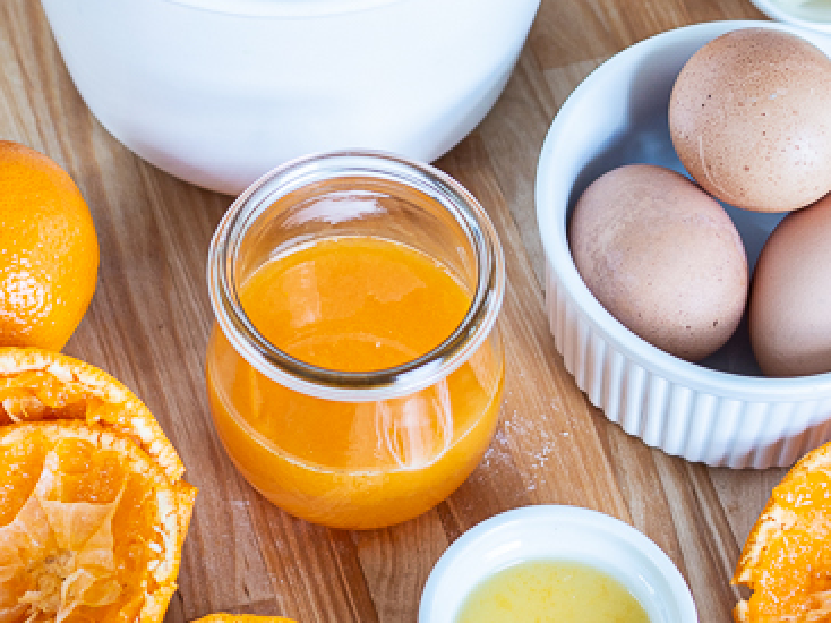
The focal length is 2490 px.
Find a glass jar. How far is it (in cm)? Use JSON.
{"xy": [356, 338], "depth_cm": 65.1}
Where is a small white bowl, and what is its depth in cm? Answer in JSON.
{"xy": [576, 549], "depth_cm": 64.1}
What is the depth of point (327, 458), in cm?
63.2
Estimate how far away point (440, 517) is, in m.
0.672
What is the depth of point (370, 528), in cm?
66.9
